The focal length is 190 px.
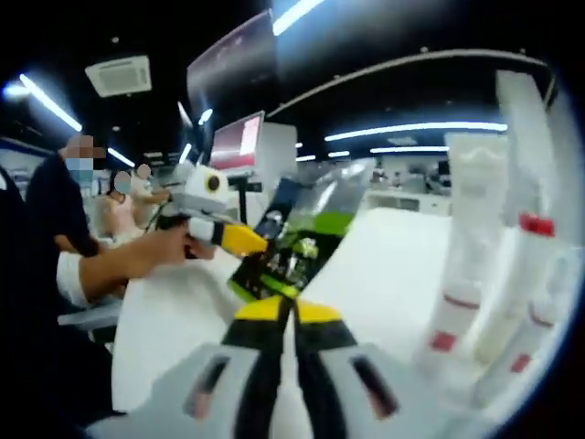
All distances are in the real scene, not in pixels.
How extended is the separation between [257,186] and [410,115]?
4.080 metres

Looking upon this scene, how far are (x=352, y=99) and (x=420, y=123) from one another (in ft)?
5.859

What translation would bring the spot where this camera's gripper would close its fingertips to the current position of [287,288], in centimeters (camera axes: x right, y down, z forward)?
(-1.4, 0.8, 3.3)

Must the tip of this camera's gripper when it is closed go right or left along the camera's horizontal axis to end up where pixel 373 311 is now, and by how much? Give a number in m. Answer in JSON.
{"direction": "right", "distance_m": 0.082}

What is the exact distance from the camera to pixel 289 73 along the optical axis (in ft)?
8.242

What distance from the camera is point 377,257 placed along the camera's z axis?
33.9cm

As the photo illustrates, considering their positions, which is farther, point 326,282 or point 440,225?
point 440,225

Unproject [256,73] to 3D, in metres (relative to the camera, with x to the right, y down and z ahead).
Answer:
(-0.125, -0.526, 0.556)

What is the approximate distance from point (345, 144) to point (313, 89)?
7.743 feet

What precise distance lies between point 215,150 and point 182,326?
840mm

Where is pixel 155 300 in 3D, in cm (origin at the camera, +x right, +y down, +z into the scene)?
(-17.9, 11.2, 19.0)

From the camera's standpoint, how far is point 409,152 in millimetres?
4204

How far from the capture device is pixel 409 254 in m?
0.336

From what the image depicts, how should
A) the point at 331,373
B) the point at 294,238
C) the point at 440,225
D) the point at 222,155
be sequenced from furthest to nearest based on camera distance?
the point at 222,155 → the point at 440,225 → the point at 294,238 → the point at 331,373

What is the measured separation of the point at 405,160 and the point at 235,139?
5.039 metres

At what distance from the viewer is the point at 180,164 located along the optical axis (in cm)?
25.0

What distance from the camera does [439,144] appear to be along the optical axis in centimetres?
357.0

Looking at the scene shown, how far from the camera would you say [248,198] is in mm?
2006

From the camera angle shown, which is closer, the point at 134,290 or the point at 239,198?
the point at 134,290

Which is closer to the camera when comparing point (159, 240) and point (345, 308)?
point (345, 308)

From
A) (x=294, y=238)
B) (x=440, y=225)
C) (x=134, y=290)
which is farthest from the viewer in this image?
(x=440, y=225)

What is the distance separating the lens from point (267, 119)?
4.566 m

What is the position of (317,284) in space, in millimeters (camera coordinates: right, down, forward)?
(39, 97, 257)

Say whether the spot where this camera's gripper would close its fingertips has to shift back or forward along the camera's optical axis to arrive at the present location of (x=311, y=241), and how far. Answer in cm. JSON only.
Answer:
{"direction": "forward", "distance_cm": 4.0}

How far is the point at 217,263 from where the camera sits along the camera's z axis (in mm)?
325

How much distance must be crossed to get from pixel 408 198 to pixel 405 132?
9.411 ft

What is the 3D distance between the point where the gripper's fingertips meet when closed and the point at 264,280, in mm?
59
